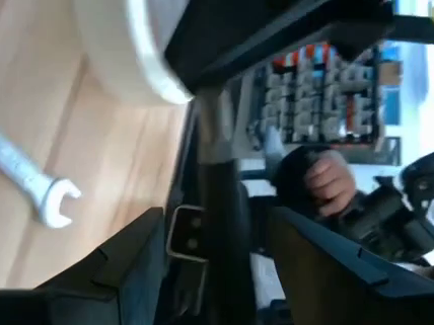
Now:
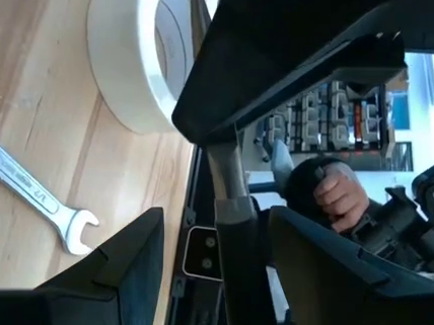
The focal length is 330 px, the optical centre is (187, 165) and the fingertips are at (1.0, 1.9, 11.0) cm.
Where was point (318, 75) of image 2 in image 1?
[311, 27]
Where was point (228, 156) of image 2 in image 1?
[217, 99]
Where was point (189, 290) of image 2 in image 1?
[173, 270]
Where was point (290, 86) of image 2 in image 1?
[282, 32]
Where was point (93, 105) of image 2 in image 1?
[77, 70]
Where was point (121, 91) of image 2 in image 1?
[107, 56]
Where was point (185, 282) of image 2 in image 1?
[169, 263]
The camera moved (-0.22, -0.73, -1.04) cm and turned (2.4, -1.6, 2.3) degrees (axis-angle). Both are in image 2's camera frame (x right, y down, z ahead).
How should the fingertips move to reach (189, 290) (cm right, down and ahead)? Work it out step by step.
In image 1: (173, 270)
Lens distortion: small
With the camera's turn undone = (173, 270) rotated by (-2.4, 1.6, -2.3) degrees = (187, 286)
Parallax in y = 286 - 290 = -4 px, too small to triangulate
Depth by eye ≈ 29.1 cm
Right of the camera = (x - centre x) · depth / focal length = (189 - 187) · 29.1 / 330 = 0.2 cm
Down from the camera = (y - centre y) · depth / focal length = (290 - 165) · 29.1 / 330 = 11.0 cm
Offset = (right, down, depth) - fingertips = (0.2, 11.0, 29.1) - (1.0, 1.9, 11.0) = (-0.8, 9.1, 18.1) cm
Between the fingers? no
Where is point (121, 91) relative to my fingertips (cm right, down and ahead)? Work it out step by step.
In image 1: (107, 56)
Lens distortion: small
With the camera's turn undone = (107, 56) rotated by (-2.4, 1.6, -2.3) degrees = (114, 75)
Parallax in y = 75 - 91 = -16 px
Pixels from centre = 75 - 165 = -90 px
Depth = (focal length · move down - pixels from centre · move ahead) / parallax = (330 · (-0.73) - (-90) · (-1.04)) / (-16) = (-240.9 - 93.6) / (-16) = -334.5 / (-16) = 20.9 cm
Right of the camera = (x - centre x) · depth / focal length = (121 - 187) · 20.9 / 330 = -4.2 cm
Down from the camera = (y - centre y) · depth / focal length = (91 - 165) · 20.9 / 330 = -4.7 cm
Offset = (right, down, depth) - fingertips = (-4.2, -4.7, 20.9) - (1.0, 1.9, 11.0) = (-5.2, -6.6, 9.9) cm
Between the fingers? no
